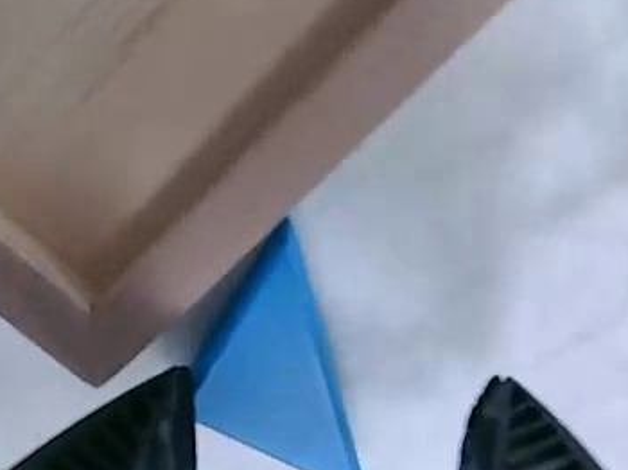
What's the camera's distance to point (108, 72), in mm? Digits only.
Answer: 112
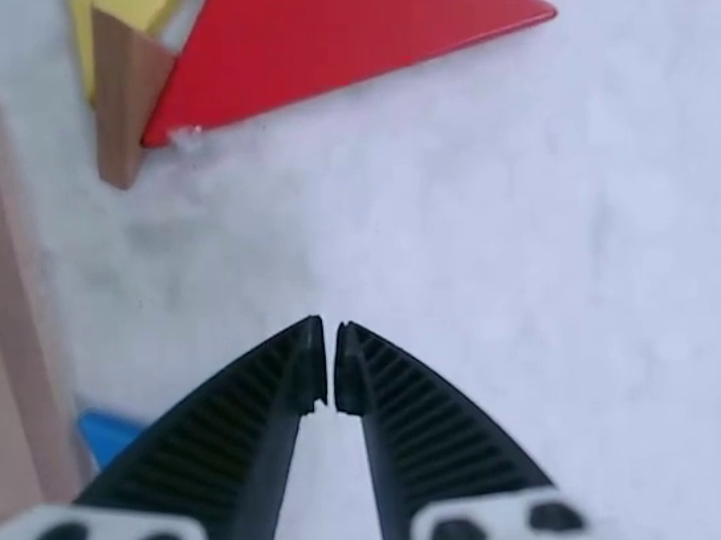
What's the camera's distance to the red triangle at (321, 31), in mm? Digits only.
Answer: 131
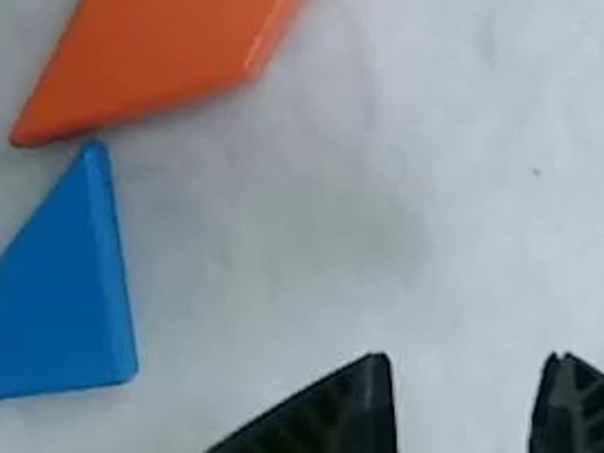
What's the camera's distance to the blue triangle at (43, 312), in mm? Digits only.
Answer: 154
